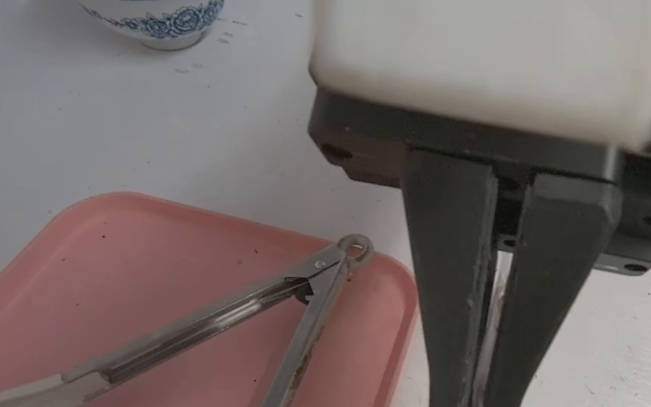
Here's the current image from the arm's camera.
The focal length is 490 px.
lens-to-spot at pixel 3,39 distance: 52.6 cm
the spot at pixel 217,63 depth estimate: 49.8 cm
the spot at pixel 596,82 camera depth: 6.0 cm
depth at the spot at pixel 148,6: 49.1 cm
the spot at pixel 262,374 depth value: 26.7 cm
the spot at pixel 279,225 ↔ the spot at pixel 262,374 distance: 9.2 cm
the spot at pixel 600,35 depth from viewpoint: 5.9 cm
